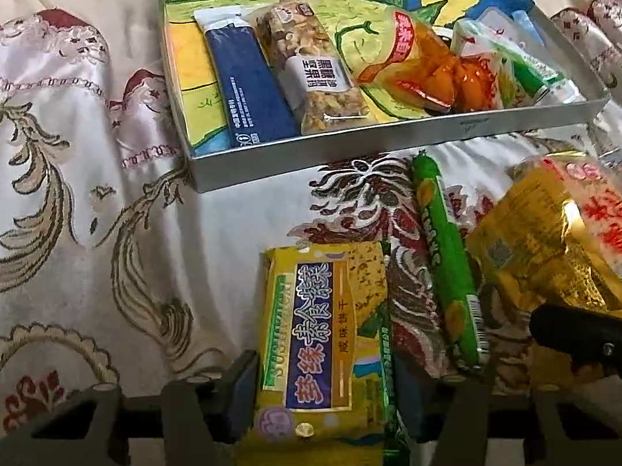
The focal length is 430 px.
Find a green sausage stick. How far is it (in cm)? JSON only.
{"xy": [449, 267], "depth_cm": 21.0}
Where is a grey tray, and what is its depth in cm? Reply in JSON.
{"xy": [222, 169], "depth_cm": 22.9}
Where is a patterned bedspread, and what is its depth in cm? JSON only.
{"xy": [42, 252], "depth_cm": 14.9}
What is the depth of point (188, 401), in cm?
8.6
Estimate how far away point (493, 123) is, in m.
0.278
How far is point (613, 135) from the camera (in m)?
0.318
